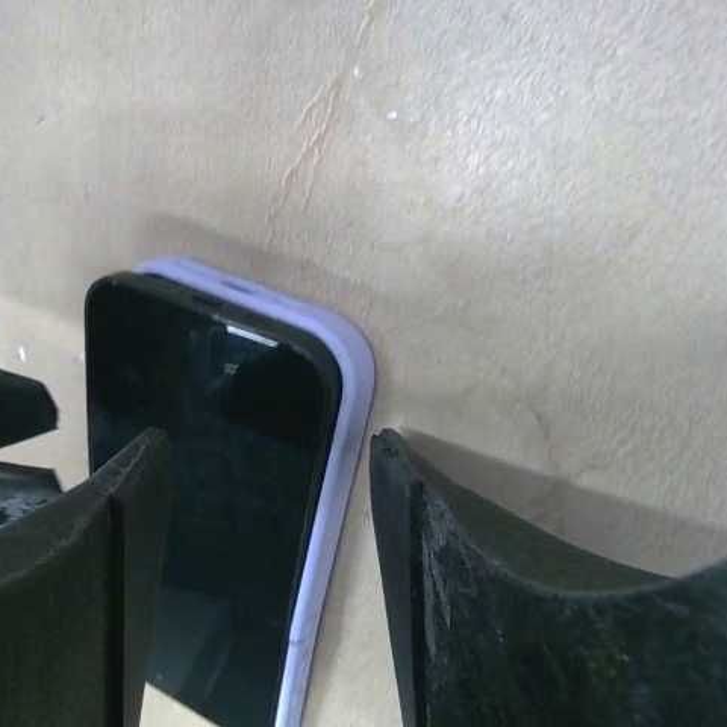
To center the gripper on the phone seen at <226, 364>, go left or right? From what I can see, left.
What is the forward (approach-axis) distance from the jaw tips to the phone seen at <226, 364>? 1.6 cm in the pointing direction.
